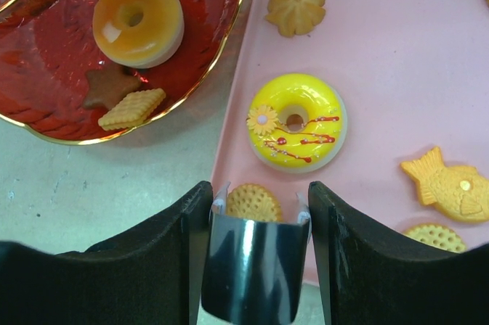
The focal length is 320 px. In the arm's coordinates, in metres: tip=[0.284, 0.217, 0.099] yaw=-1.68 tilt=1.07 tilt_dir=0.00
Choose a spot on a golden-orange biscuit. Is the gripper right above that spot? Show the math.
Golden-orange biscuit: pixel (464, 196)
Going straight down, the gripper lands at: (284, 195)
Error right in the picture ~ 0.114 m
Error up in the picture ~ -0.003 m
Picture right, in the arm's axes = (cos(yaw), sin(yaw)) = (cos(-1.68), sin(-1.68)) = (-0.109, -0.994)
Picture up, in the arm's axes = (-sin(yaw), cos(yaw)) = (0.994, -0.109)
Move = error right * picture right + error up * picture up = 0.114 * (-0.109, -0.994) + (-0.003) * (0.994, -0.109) = (-0.015, -0.113) m
Goal = tip + move = (0.284, 0.217) + (-0.015, -0.113) = (0.269, 0.104) m
Distance to move = sqrt((-0.015)**2 + (-0.113)**2) = 0.114 m
Lined up (within 0.02 m)? 0.114 >= 0.02, so no
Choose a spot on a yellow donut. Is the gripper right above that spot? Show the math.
Yellow donut: pixel (297, 118)
Going straight down, the gripper lands at: (284, 195)
Error right in the picture ~ 0.013 m
Error up in the picture ~ 0.051 m
Picture right, in the arm's axes = (cos(yaw), sin(yaw)) = (cos(-1.68), sin(-1.68)) = (-0.109, -0.994)
Picture up, in the arm's axes = (-sin(yaw), cos(yaw)) = (0.994, -0.109)
Move = error right * picture right + error up * picture up = 0.013 * (-0.109, -0.994) + 0.051 * (0.994, -0.109) = (0.049, -0.018) m
Goal = tip + move = (0.284, 0.217) + (0.049, -0.018) = (0.333, 0.199) m
Distance to move = sqrt(0.049**2 + (-0.018)**2) = 0.052 m
Lined up (within 0.02 m)? 0.052 >= 0.02, so no
